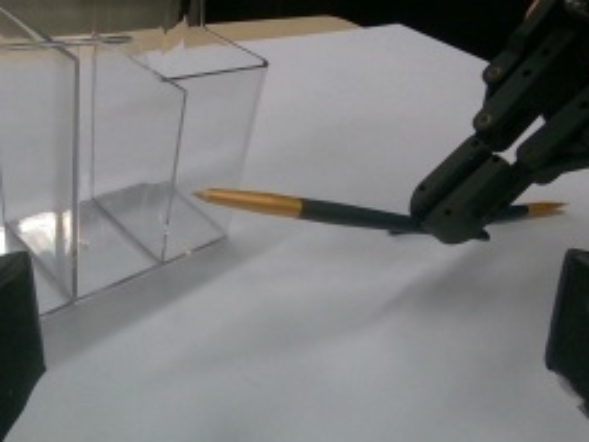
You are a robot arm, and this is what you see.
- Give me the depth of the dark pen at (358, 213).
- 19.9 centimetres.
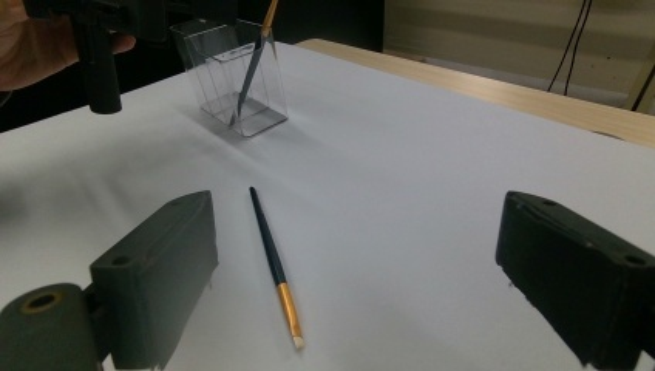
- Give me the depth of the spot at pixel (145, 211).
- 29.3 centimetres.
